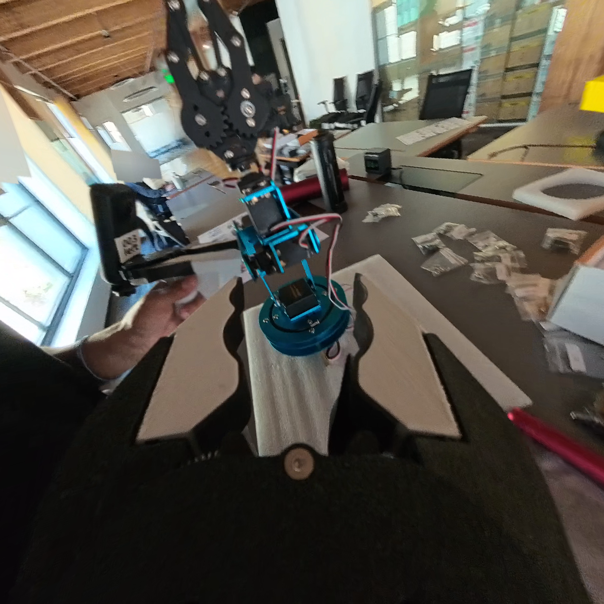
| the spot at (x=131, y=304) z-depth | 119 inches |
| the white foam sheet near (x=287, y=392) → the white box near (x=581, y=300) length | 13 inches |
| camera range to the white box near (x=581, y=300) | 10 inches |
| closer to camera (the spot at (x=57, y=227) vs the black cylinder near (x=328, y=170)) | The black cylinder near (x=328, y=170) |
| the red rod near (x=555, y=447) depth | 8 inches |
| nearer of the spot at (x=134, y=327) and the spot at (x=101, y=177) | The spot at (x=134, y=327) |
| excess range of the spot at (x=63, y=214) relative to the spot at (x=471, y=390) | 148 inches |
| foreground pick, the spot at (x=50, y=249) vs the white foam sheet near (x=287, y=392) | The white foam sheet near (x=287, y=392) |
